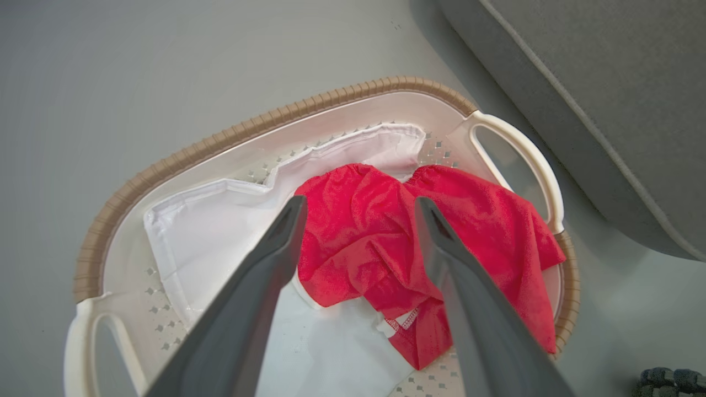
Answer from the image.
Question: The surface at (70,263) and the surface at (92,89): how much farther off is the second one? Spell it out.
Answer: Five centimetres

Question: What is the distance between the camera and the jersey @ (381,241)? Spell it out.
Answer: Twenty-two centimetres

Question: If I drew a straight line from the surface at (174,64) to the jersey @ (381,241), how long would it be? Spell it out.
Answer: Thirty-five centimetres

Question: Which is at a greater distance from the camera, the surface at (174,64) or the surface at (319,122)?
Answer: The surface at (174,64)

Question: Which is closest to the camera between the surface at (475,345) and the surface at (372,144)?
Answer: The surface at (475,345)

